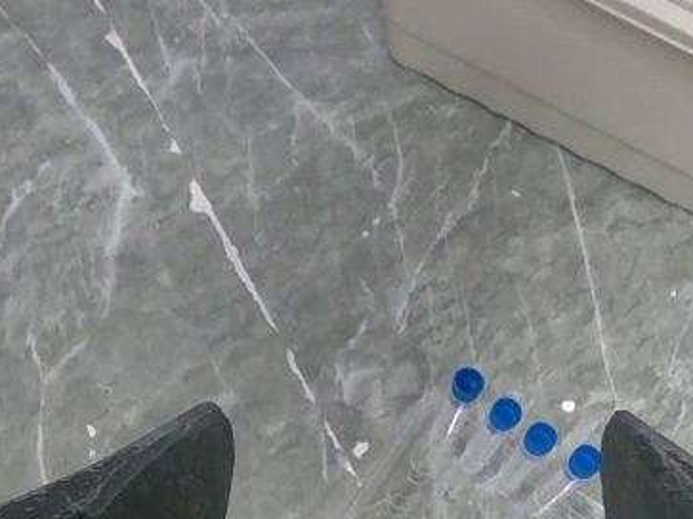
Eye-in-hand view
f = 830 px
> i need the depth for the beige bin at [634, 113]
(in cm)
The camera is 42.5 centimeters from the beige bin at [634, 113].
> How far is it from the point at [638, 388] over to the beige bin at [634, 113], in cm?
Around 14.7 centimeters, point to point.
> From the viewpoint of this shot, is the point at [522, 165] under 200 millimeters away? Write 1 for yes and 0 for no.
0
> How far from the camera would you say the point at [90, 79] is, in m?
Its depth is about 0.499 meters.
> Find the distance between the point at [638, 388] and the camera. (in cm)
42.8 centimeters or so.
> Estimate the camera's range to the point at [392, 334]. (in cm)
About 43.5 centimeters from the camera.
